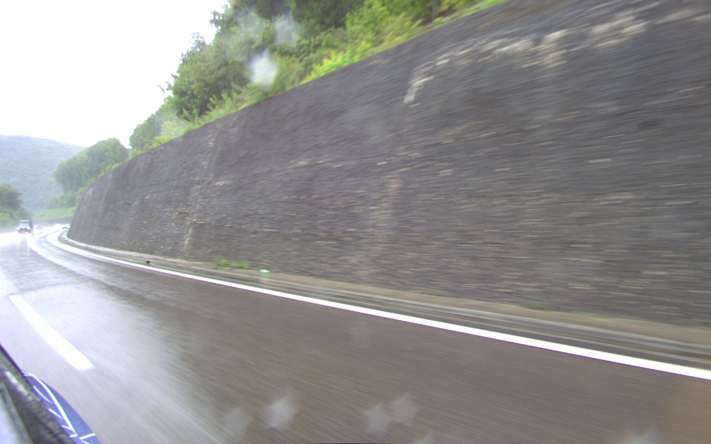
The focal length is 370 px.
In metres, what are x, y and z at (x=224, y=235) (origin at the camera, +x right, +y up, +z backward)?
(-4.45, -0.51, -13.13)

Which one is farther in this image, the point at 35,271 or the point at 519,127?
the point at 35,271

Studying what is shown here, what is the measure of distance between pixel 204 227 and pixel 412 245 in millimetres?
9684

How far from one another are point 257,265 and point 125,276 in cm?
388

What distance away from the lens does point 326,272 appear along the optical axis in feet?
30.1

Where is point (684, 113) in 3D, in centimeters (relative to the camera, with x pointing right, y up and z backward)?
(491, 153, -542)

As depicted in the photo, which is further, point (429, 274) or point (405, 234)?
point (405, 234)

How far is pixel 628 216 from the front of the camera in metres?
5.53

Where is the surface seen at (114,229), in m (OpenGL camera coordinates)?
(-15.41, -0.57, -24.14)

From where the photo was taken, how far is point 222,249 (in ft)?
42.5

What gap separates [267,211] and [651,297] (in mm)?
9572

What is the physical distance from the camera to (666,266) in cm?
509

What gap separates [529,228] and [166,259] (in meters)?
14.3

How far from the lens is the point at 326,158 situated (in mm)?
10414

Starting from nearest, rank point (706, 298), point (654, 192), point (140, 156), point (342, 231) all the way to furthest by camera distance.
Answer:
point (706, 298), point (654, 192), point (342, 231), point (140, 156)

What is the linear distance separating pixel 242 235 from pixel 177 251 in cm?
484

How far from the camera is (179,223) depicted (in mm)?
16232

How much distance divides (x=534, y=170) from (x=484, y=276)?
2.06 metres

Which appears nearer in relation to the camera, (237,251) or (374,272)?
(374,272)

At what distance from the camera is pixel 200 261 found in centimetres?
1386

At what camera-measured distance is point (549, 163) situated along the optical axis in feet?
21.1

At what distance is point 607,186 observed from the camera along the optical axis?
578cm

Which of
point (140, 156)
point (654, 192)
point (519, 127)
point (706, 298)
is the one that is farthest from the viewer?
point (140, 156)
